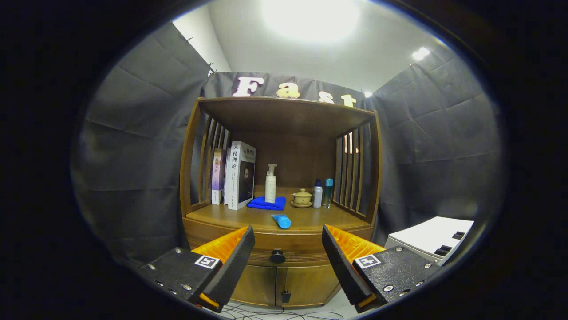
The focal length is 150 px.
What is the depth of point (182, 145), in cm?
86.7
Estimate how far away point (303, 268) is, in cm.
30.6
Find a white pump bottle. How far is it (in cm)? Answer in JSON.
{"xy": [271, 178], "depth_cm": 58.6}
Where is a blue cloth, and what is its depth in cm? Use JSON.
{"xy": [257, 202], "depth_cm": 52.7}
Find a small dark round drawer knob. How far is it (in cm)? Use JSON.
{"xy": [277, 258], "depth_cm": 27.5}
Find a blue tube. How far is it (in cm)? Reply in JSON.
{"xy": [281, 219], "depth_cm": 34.4}
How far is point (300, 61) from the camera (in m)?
1.461
